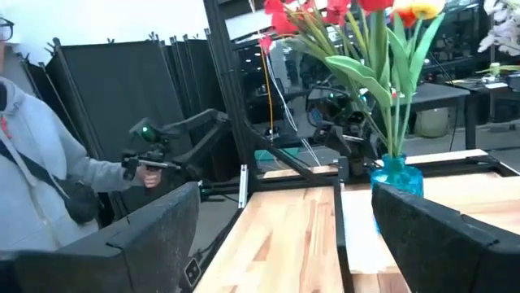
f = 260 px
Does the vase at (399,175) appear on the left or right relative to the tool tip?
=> right
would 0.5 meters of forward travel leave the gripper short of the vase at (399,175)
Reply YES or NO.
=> NO
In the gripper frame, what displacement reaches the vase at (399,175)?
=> right by 0.159 meters; down by 0.095 meters; forward by 0.203 meters
